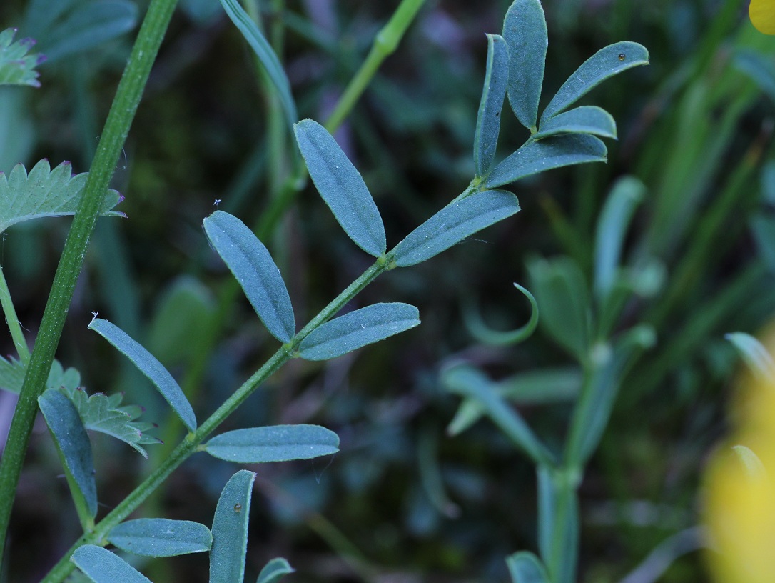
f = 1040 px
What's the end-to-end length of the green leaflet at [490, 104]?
1.1 cm
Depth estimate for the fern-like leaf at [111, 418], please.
8.6 cm
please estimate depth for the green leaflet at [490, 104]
8.3 cm
